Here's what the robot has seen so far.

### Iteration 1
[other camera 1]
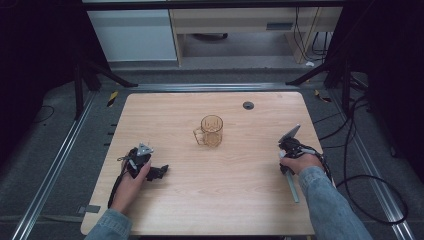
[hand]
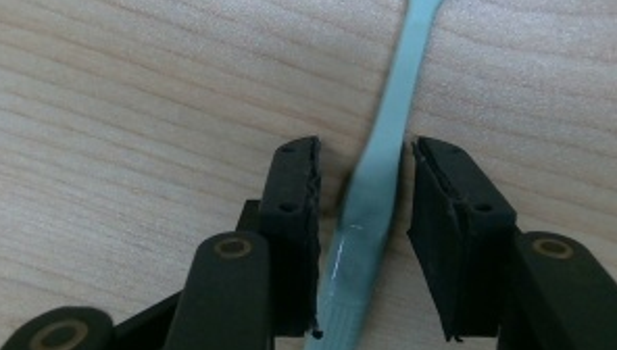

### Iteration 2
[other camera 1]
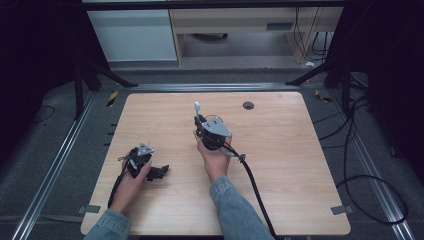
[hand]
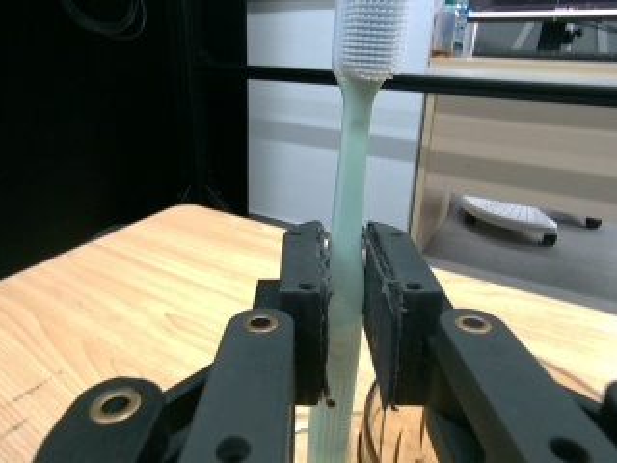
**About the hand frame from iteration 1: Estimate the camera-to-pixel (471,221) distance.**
68mm

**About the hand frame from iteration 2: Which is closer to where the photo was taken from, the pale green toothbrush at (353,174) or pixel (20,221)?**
The pale green toothbrush at (353,174)

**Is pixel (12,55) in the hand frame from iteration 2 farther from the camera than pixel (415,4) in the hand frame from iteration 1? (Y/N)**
Y

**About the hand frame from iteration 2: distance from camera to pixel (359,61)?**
93mm

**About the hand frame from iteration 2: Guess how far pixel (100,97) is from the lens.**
1277mm

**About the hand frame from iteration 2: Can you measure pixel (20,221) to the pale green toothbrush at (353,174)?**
1340mm

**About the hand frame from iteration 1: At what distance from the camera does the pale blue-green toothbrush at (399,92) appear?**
102mm

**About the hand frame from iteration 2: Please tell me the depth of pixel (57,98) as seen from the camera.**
1167mm

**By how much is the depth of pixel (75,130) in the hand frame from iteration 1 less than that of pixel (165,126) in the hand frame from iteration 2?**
1390mm

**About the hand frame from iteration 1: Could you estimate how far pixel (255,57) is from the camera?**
104mm

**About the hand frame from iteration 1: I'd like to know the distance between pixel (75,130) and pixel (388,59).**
77mm

